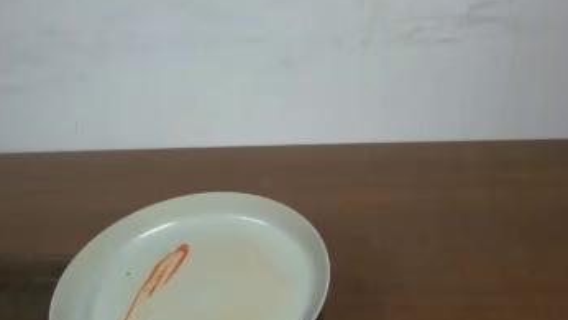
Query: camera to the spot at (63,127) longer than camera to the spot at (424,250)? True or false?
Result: True
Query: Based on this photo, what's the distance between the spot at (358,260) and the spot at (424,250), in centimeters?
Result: Just about 5.4 centimeters.
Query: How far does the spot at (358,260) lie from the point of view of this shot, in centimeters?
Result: 41.0 centimeters, roughly.
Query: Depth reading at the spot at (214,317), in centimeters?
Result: Approximately 35.8 centimeters.
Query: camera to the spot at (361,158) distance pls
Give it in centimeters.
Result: Estimated at 58.3 centimeters.
